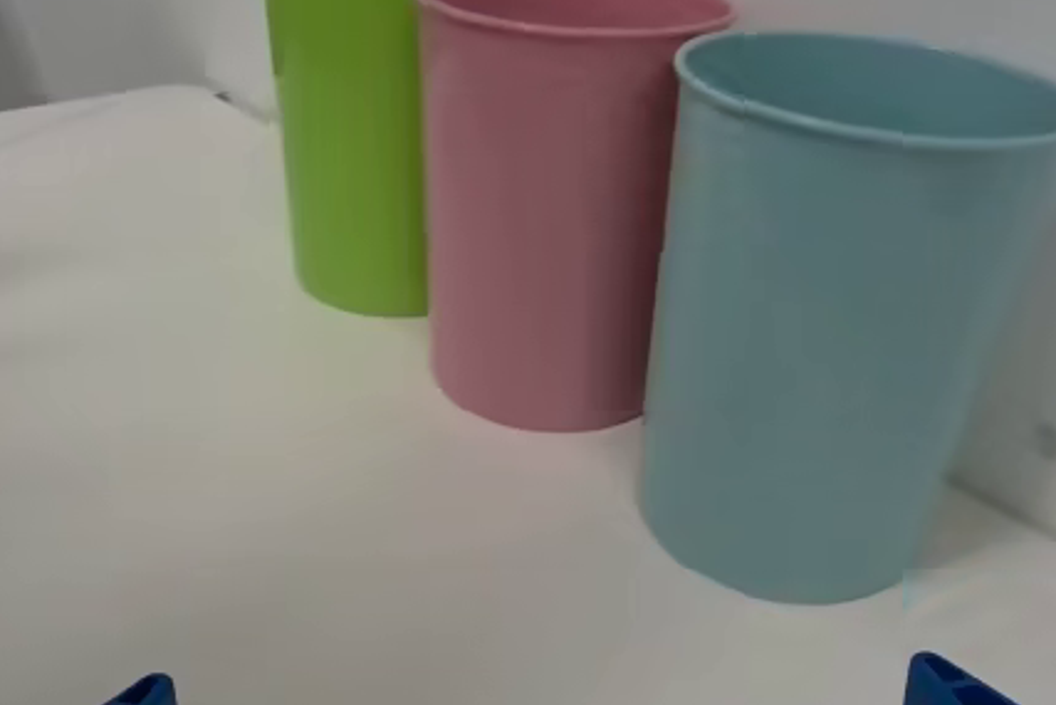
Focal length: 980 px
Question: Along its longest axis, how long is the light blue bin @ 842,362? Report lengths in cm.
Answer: ~26.3cm

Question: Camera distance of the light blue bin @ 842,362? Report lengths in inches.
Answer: ~14.9in

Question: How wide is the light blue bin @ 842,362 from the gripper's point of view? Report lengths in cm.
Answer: ~14.4cm

